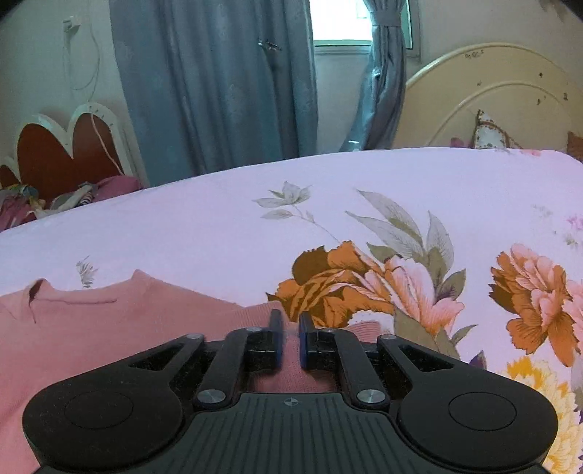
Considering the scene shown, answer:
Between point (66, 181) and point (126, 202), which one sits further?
point (66, 181)

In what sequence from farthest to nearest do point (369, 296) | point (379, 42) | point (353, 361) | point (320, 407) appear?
point (379, 42)
point (369, 296)
point (353, 361)
point (320, 407)

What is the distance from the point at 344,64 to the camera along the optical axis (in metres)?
0.922

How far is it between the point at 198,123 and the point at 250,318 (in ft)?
3.543

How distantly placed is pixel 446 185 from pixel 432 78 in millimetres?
1001

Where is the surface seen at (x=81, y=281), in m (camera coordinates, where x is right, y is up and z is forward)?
(-0.212, -0.031, 0.216)

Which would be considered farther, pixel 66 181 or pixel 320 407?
pixel 66 181

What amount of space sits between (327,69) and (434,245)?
1053mm

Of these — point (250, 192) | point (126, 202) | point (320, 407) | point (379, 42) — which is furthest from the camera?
point (379, 42)

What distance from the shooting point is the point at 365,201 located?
0.247m

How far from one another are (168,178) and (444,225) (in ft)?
3.965

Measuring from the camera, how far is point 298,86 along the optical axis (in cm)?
87.3

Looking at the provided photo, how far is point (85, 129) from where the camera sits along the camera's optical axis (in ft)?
3.230

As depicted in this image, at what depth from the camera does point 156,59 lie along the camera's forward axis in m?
0.804

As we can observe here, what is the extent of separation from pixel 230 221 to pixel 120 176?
1.261 metres

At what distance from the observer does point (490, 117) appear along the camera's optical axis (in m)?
0.895

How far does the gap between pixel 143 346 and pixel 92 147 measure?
1415 millimetres

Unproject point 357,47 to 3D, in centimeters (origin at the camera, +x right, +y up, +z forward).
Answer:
(29.2, 86.4, 87.2)

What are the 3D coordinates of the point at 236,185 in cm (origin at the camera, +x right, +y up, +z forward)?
(-6.0, 7.7, 30.3)

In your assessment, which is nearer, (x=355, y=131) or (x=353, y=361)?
(x=353, y=361)

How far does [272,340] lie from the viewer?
0.097 meters

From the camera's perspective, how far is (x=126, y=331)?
0.157m

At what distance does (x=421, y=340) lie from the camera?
0.463 ft
